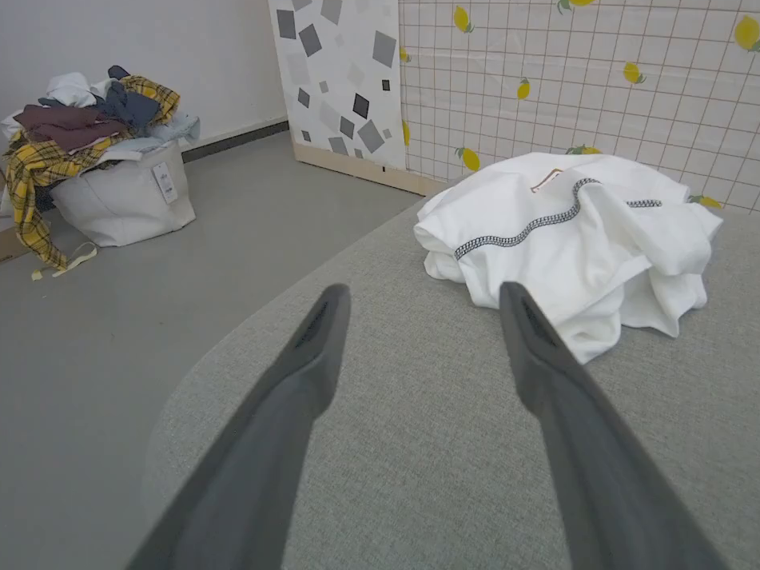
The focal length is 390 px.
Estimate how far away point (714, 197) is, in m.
0.835
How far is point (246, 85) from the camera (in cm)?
174.0
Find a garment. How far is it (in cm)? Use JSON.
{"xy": [68, 125], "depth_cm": 96.8}
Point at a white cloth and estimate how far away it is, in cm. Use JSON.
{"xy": [68, 87], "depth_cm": 99.5}
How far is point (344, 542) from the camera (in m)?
0.184
